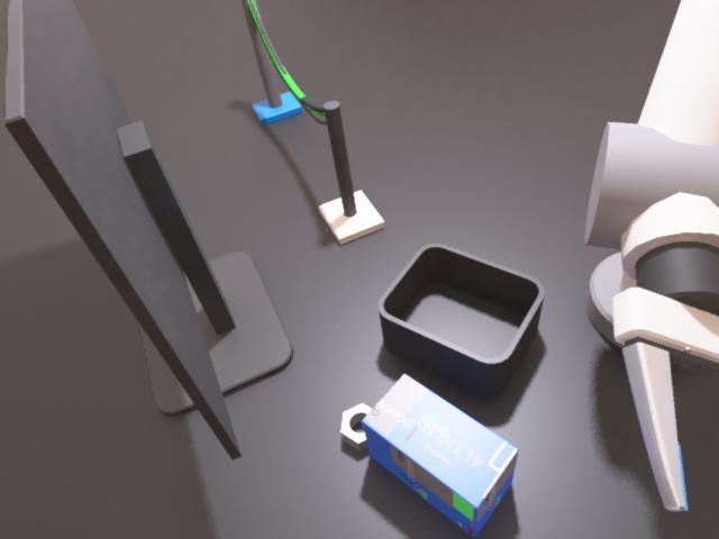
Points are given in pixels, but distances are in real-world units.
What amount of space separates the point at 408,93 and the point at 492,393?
659mm

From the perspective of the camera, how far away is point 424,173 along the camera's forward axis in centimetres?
87.3

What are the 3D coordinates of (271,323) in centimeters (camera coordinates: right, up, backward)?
(-11.1, -6.8, -68.7)

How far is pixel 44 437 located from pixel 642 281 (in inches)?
25.26

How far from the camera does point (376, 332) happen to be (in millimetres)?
670

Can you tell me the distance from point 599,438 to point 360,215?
42.8cm

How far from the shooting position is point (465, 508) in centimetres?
46.3

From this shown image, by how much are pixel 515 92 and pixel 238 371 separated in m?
0.713

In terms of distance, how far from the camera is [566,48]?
1.089 meters

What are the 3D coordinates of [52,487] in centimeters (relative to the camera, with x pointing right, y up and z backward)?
(-32.7, -23.3, -58.3)

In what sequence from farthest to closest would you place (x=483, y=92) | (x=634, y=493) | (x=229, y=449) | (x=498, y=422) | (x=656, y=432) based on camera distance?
(x=483, y=92), (x=498, y=422), (x=634, y=493), (x=229, y=449), (x=656, y=432)

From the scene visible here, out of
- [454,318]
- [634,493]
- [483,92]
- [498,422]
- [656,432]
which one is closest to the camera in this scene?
[656,432]

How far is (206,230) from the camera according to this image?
0.841 meters

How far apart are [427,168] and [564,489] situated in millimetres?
524

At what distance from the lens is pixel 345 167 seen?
0.736m

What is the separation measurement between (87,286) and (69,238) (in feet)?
0.425

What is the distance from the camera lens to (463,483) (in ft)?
1.508

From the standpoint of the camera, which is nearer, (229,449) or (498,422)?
(229,449)

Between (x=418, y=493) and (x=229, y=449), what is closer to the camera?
(x=229, y=449)

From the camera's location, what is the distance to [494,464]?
467 millimetres

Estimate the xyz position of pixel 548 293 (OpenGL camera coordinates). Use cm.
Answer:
(23.5, -3.0, -67.9)

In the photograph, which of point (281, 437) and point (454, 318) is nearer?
point (281, 437)

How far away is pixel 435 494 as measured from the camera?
49.6cm
